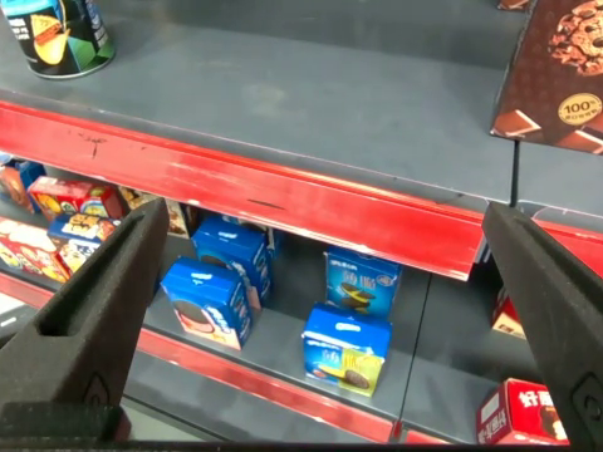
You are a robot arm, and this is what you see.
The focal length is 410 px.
Input: Can you tell if the surface at (554, 116) is closer to the camera than the surface at (304, 379)?
Output: yes
Input: Which sits further from the lens, the surface at (592, 57) or the surface at (305, 296)?
Output: the surface at (305, 296)
Input: Between the surface at (554, 116) and the surface at (592, 57), what's the distance? No need to be exact.
Output: 36 mm
Input: Is the surface at (583, 323) nearer to the camera than the surface at (155, 186), or the other way round?
Output: the surface at (583, 323)
